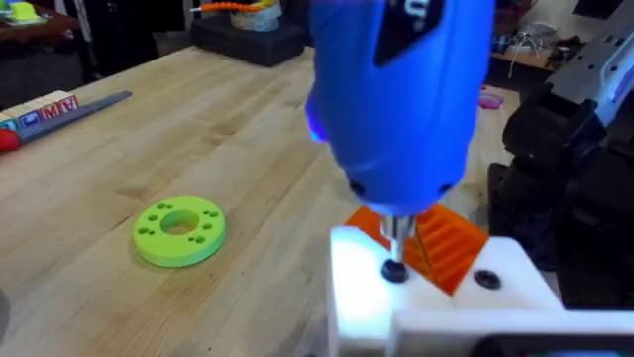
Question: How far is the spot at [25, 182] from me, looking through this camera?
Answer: 42 centimeters

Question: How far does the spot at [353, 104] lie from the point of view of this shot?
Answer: 9 centimeters

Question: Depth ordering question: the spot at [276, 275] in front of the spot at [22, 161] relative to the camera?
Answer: Yes

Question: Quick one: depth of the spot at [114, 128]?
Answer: 54 centimeters

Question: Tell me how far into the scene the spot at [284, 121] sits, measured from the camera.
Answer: 61 centimeters

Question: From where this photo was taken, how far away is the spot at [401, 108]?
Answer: 8 centimeters

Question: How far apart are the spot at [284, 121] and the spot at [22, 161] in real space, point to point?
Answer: 36 centimeters

